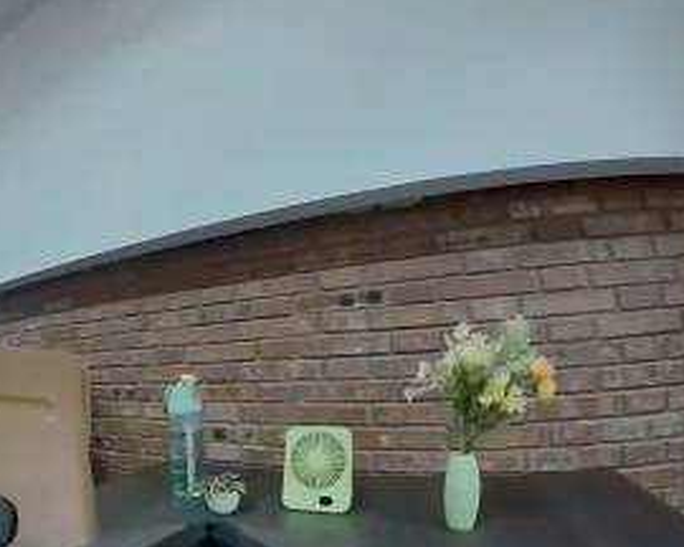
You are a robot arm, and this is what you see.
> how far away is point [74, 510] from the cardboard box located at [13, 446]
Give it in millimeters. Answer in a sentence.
I'd say 45 mm.
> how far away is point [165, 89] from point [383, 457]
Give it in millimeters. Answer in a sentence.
I'd say 1263 mm.
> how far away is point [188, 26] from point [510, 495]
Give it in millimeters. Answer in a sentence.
I'd say 1601 mm.
